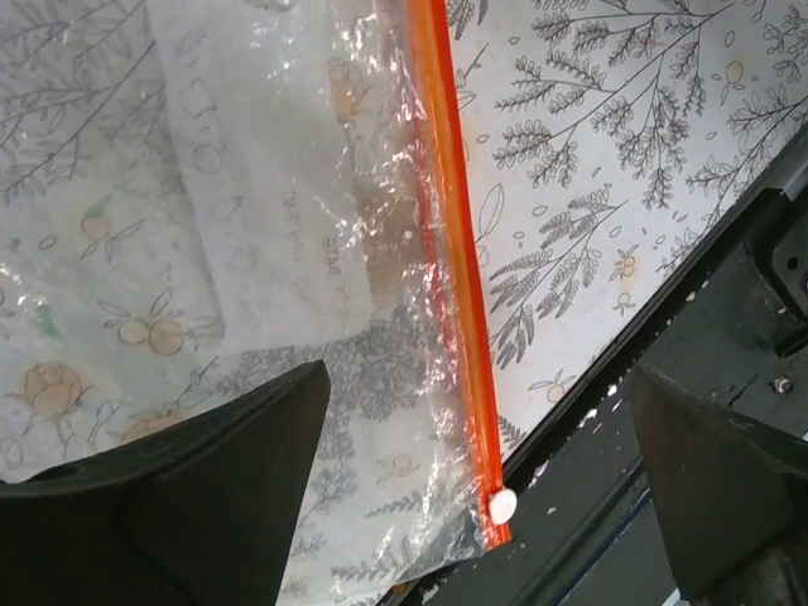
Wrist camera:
lateral delta fingertips to the zip-top bag at (x=289, y=188)
A) left by 66 millimeters B) right by 66 millimeters
A
Give me the side offset to the zipper at (x=452, y=215), measured from the fingertips.
left by 9 millimeters
For alignment with the black rail at (x=730, y=316), would you move the gripper left or right?
A) left B) right
B
In this image, how far are the gripper's fingertips from the small white nub at (x=499, y=505)?
A) 194 millimeters B) 111 millimeters
B
How far forward of the tool tip is the zipper at (x=452, y=215), along the tool axis?
A) 66 millimeters B) 112 millimeters
A
What forward advance puts the fingertips level with the black rail at (x=730, y=316)?
A) 45 millimeters B) 84 millimeters
B
